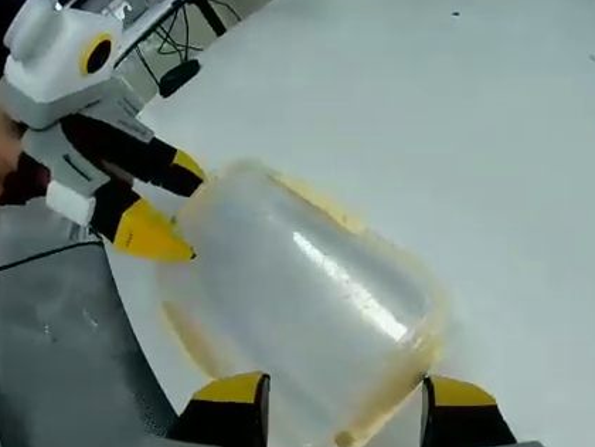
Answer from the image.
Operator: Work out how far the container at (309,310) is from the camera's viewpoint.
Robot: 17.6 centimetres
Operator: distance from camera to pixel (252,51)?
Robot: 45.8 centimetres
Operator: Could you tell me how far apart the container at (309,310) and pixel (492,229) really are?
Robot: 13.8 centimetres
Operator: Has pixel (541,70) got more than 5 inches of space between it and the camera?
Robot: yes
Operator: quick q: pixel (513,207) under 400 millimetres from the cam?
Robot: yes
